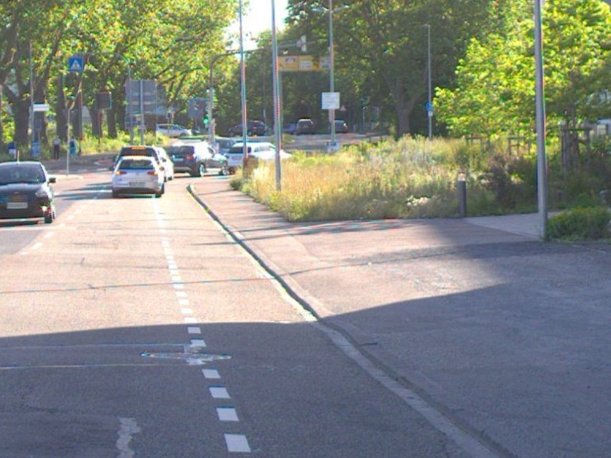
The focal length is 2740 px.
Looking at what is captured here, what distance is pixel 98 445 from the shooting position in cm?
1554

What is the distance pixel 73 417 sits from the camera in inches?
689

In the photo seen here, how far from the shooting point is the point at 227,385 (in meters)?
20.6

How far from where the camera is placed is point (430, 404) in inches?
790

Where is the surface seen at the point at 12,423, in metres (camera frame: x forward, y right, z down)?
(16.55, -1.77, 1.17)

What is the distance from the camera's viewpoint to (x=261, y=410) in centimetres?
1871

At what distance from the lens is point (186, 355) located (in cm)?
2434

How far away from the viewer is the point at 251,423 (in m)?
17.5

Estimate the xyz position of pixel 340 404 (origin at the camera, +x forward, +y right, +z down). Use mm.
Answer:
(19386, 245, 1228)

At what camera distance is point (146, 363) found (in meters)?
22.8

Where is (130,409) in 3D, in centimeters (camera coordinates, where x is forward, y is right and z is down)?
(1837, -117, 120)

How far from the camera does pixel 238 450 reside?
1560 centimetres
